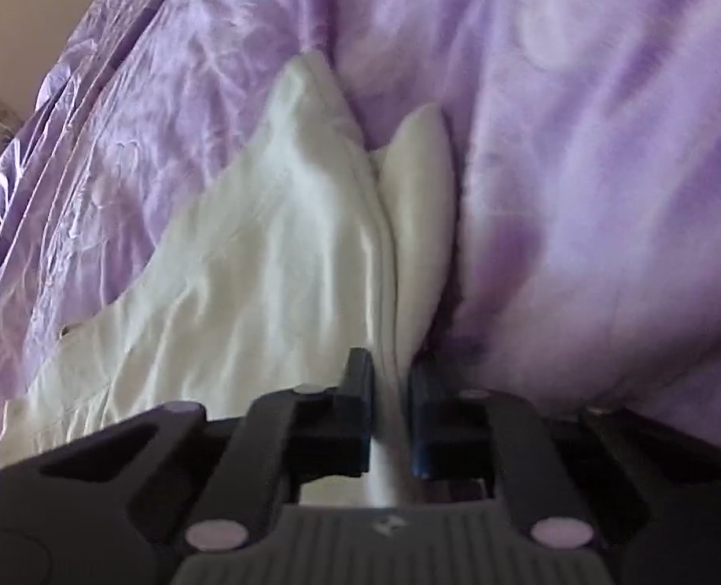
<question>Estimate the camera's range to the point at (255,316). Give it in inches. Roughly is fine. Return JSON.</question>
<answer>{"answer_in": 8}</answer>
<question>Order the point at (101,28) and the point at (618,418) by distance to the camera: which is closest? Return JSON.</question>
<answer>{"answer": "point at (618,418)"}</answer>
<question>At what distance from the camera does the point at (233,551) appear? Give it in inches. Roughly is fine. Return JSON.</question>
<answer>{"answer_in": 2}</answer>
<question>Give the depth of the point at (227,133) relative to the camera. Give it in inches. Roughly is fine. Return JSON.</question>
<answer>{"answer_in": 13}</answer>
